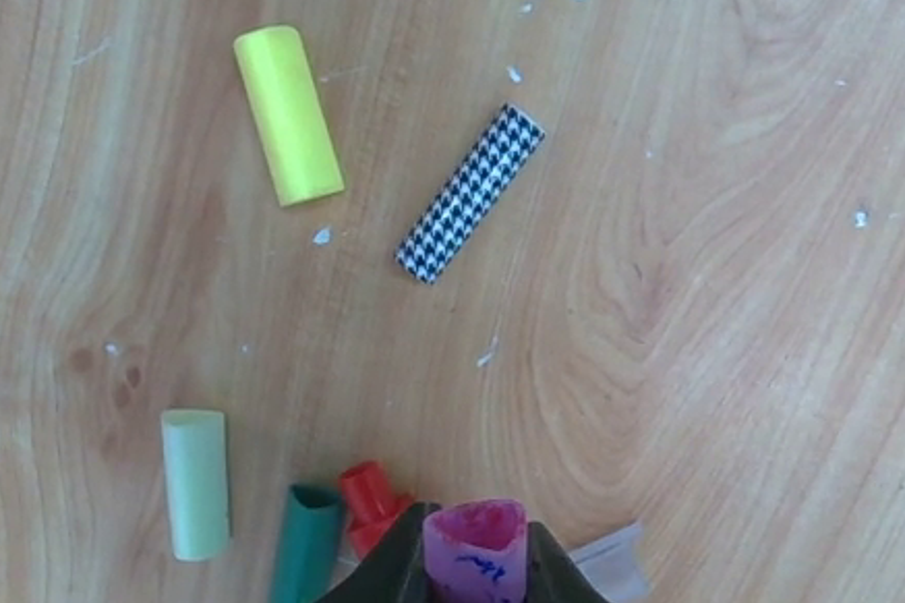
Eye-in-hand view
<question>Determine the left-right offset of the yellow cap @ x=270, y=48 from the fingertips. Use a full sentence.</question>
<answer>Laterally, the yellow cap @ x=270, y=48 lies away from the gripper tips by 37 millimeters left.</answer>
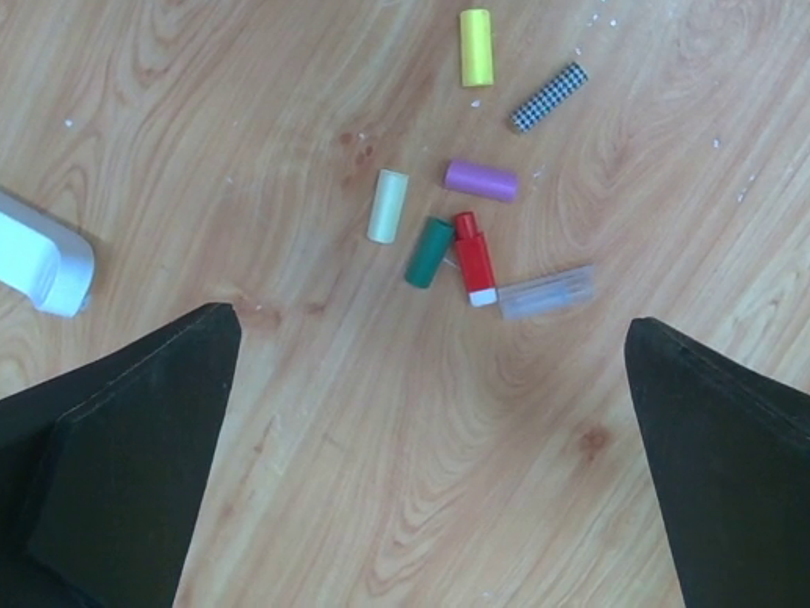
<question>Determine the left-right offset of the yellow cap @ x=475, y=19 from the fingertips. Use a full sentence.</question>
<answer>Laterally, the yellow cap @ x=475, y=19 lies away from the gripper tips by 16 millimeters right.</answer>
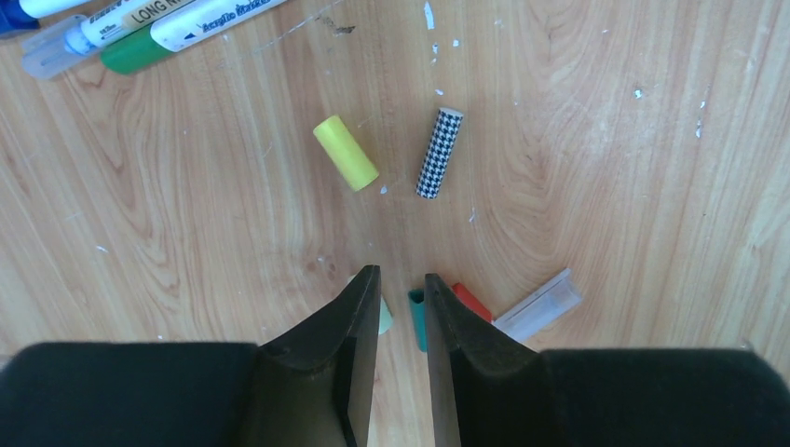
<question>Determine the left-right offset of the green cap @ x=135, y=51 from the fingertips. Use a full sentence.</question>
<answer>Laterally, the green cap @ x=135, y=51 lies away from the gripper tips by 109 millimeters left.</answer>
